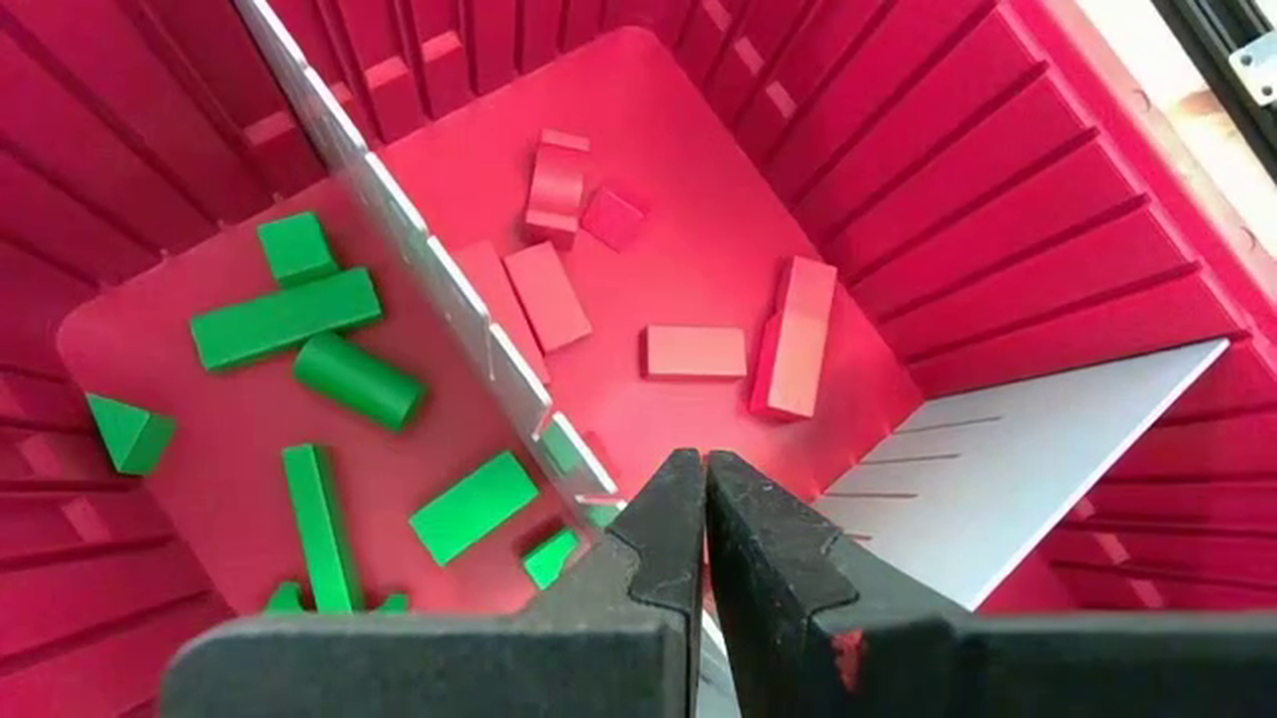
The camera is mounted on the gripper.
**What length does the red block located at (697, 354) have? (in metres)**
approx. 0.060 metres

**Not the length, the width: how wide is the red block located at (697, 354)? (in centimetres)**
approx. 3.0 centimetres

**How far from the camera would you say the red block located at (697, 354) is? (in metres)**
approx. 0.387 metres

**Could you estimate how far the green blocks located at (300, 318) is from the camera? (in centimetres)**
approx. 34.5 centimetres

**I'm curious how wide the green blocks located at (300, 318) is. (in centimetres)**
approx. 3.1 centimetres

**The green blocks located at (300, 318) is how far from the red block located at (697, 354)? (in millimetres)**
approx. 221 millimetres

